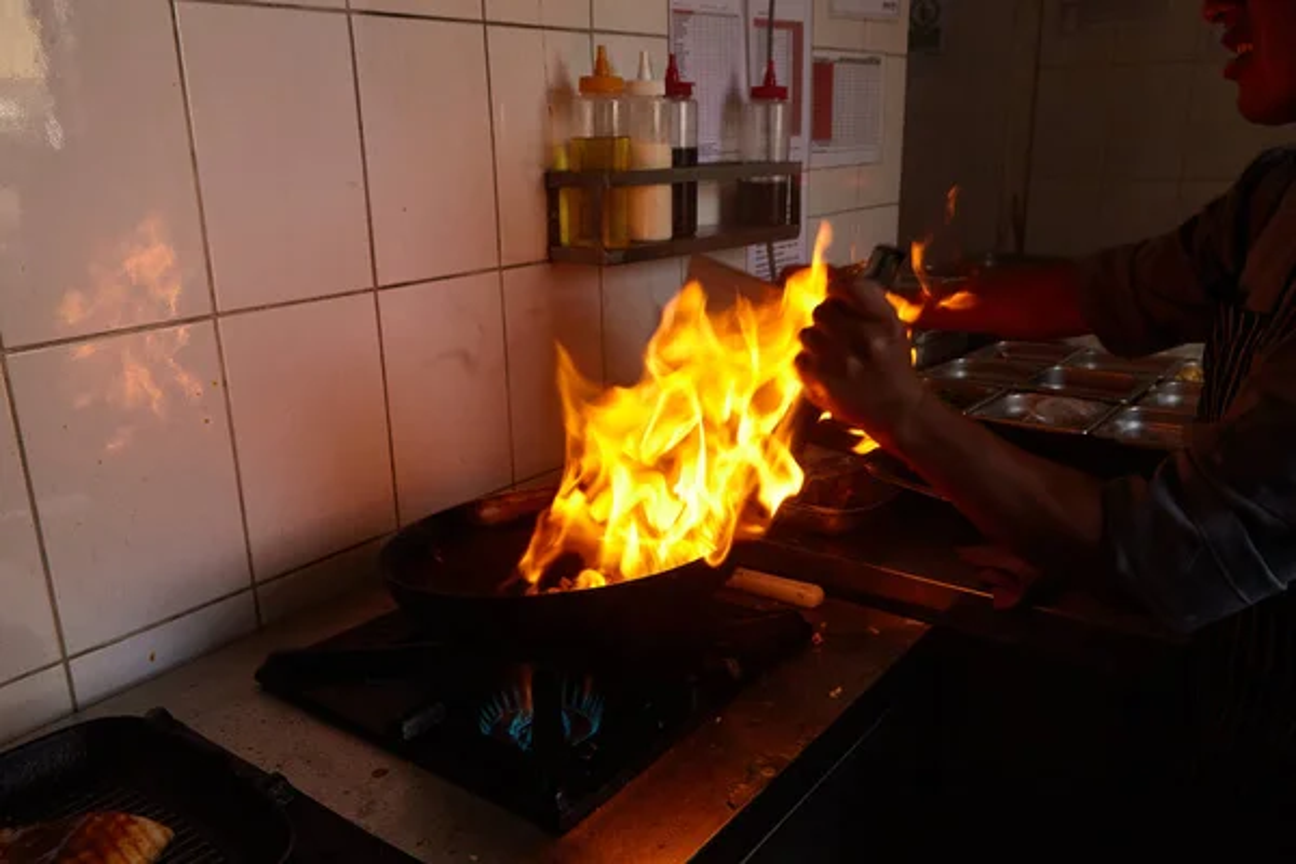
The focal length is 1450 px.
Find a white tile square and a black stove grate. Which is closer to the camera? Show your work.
White tile square: pixel (309, 428), depth: about 150.4 cm
Black stove grate: pixel (530, 705), depth: about 133.2 cm
Compare the depths: 133.2 < 150.4
Answer: black stove grate
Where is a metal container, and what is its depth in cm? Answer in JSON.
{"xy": [1044, 411], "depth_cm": 199.8}
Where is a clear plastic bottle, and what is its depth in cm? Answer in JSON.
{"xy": [601, 156], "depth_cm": 166.8}
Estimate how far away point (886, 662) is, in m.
1.45
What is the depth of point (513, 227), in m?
1.67
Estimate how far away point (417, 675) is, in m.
1.41
